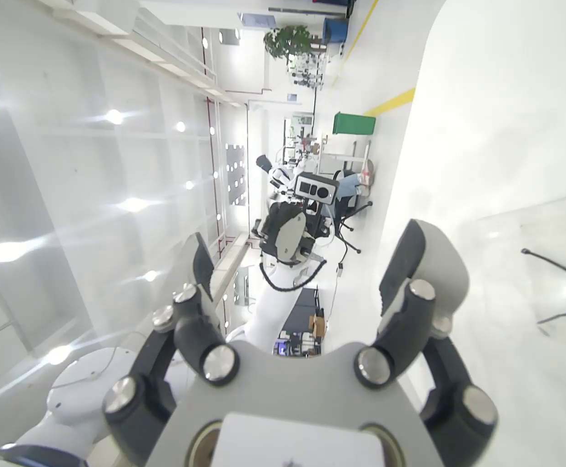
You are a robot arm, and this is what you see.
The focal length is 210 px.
**What's the distance to the spot at pixel x=79, y=282 from the camera position?**
Around 4.11 metres

**What's the distance to the spot at pixel x=453, y=296 from the camera position?**
Around 0.07 metres

**What's the distance to the spot at pixel x=147, y=14 from the camera position?**
Around 4.11 metres

**What's the distance to the spot at pixel x=87, y=304 from the camera position?**
Around 4.28 metres

